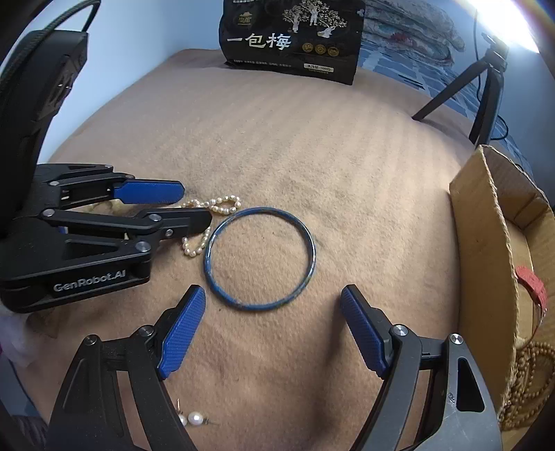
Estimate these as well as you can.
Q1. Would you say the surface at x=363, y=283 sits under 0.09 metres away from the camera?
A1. No

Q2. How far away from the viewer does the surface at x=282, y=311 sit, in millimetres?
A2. 116 millimetres

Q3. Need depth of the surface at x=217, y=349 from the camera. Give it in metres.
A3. 0.105 metres

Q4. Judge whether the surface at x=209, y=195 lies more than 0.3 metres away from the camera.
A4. No

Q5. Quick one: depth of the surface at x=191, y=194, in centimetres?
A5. 16.0 centimetres

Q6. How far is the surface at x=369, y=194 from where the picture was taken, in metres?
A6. 0.153 metres

